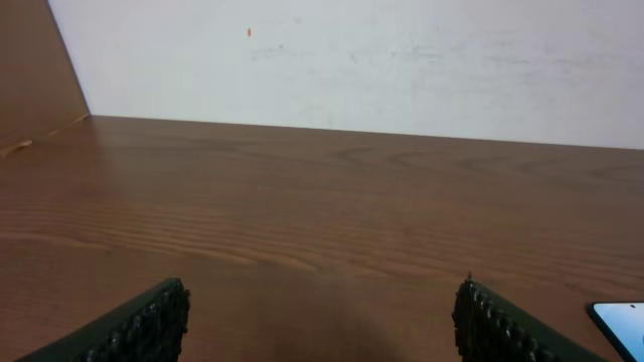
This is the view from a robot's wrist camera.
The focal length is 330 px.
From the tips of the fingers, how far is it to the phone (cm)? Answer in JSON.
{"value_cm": 31.7}
